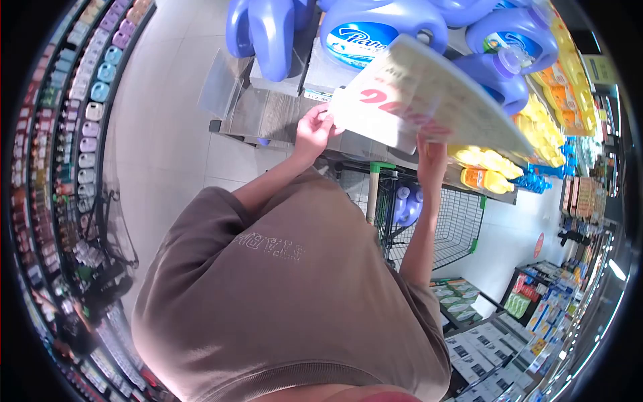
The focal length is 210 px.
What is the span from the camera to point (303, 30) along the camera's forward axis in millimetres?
438

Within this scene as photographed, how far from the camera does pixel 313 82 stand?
0.41m

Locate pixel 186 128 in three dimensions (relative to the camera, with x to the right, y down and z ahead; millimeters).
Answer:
(-945, -485, 1130)

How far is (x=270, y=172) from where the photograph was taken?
0.36 meters

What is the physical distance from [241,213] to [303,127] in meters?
0.20

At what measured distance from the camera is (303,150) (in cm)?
36.3

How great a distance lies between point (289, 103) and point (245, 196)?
0.38 meters

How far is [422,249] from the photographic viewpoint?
39.3cm

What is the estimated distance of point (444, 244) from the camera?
1087mm

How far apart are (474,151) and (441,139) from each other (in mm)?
279

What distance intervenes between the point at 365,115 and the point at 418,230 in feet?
0.88

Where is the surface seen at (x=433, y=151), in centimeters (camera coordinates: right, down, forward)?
(21.6, -9.4, 35.9)

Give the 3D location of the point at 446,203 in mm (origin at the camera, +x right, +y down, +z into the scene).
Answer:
(782, 33, 1155)

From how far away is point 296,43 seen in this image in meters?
0.45

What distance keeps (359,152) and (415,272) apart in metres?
0.42

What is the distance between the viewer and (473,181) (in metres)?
0.65

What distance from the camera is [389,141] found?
431 millimetres

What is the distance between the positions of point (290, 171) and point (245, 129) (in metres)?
0.33
